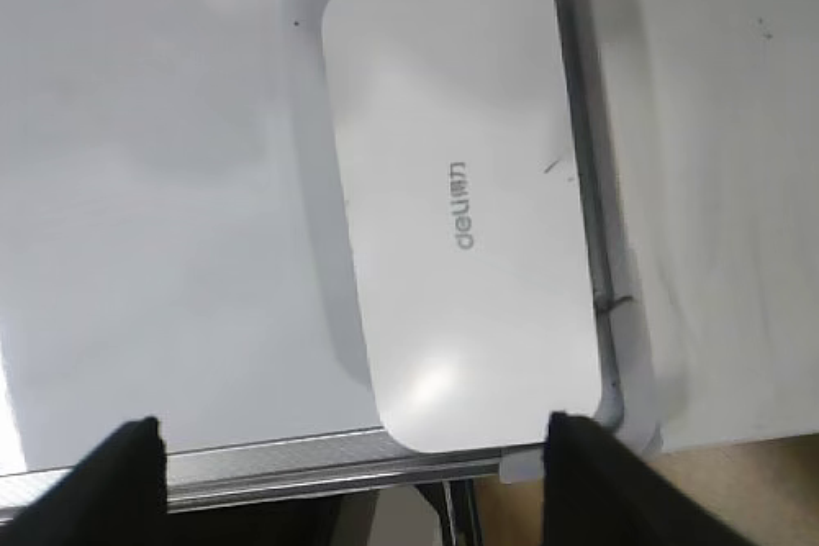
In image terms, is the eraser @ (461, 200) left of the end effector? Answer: No.
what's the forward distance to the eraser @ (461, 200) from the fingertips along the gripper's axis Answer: Approx. 3.8 in.
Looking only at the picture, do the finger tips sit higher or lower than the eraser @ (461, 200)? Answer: Lower.
